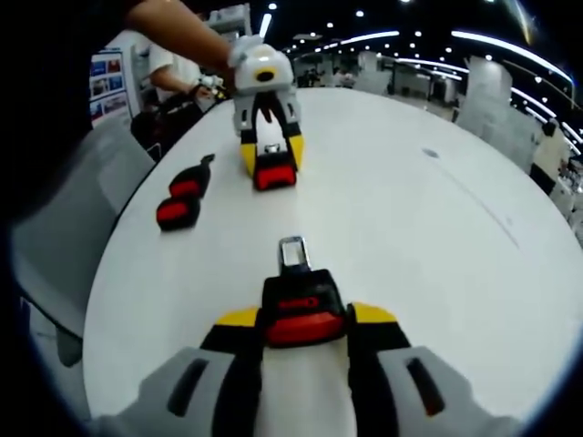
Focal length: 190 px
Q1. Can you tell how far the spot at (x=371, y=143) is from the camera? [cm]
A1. 33.9 cm

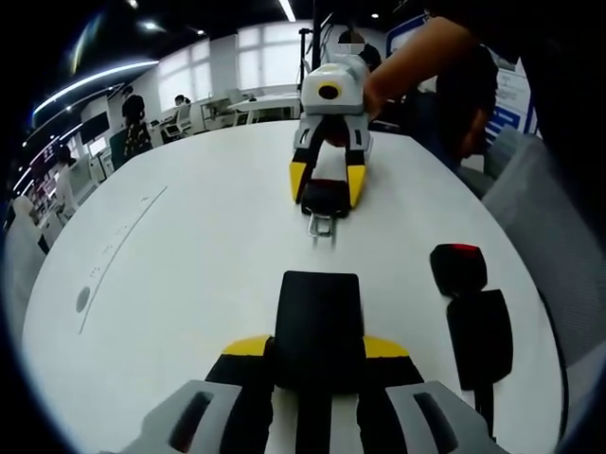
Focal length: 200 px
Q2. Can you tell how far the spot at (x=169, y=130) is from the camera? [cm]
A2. 263.0 cm

